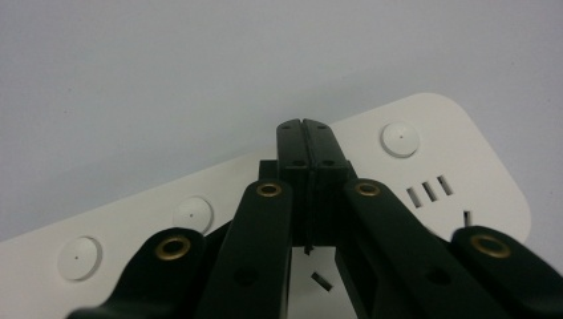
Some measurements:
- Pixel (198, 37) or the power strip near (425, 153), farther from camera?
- pixel (198, 37)
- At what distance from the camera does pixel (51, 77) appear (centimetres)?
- 17.4 centimetres
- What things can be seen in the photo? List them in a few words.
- Black gripper, white power strip, pale surface
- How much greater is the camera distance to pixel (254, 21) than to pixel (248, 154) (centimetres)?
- 7.1 centimetres
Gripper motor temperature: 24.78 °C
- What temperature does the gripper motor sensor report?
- The gripper motor temperature is 24.78 °C.
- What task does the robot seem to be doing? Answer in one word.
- Grasping
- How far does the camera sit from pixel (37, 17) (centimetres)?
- 19.3 centimetres
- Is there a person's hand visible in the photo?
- No, there is no hand in view.
